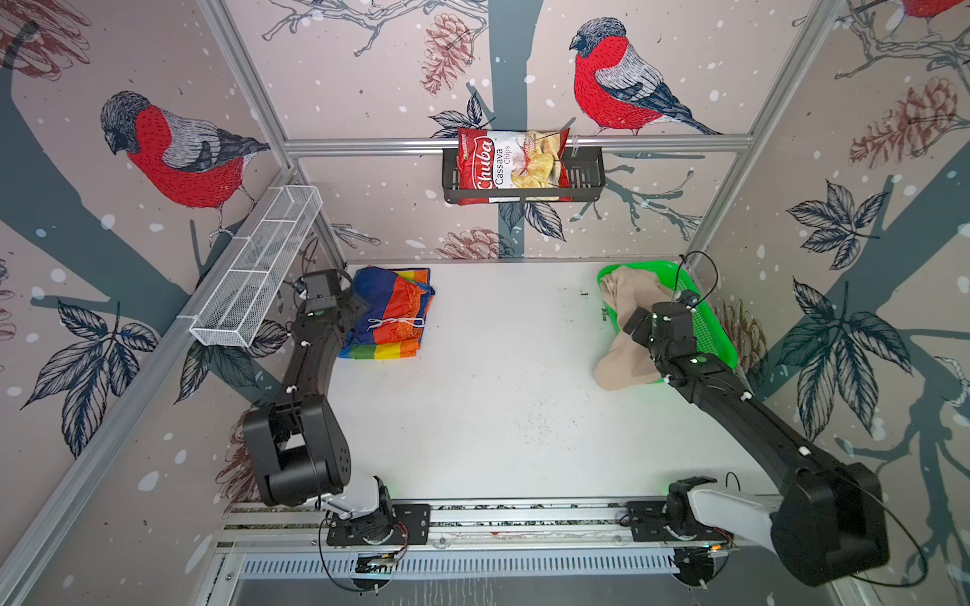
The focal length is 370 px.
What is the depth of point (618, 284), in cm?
96.7
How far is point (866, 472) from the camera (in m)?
0.416
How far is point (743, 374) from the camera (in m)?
1.016
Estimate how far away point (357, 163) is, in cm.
103.7
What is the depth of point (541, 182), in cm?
91.0
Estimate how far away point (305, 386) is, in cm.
48.0
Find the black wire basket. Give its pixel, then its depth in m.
(587, 174), 0.972 m
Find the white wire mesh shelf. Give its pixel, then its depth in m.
(240, 302), 0.734 m
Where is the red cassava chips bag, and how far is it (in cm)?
(487, 159), 91.0 cm
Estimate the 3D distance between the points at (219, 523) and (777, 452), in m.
0.990
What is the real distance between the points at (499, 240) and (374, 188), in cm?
42.7
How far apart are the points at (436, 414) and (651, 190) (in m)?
0.889
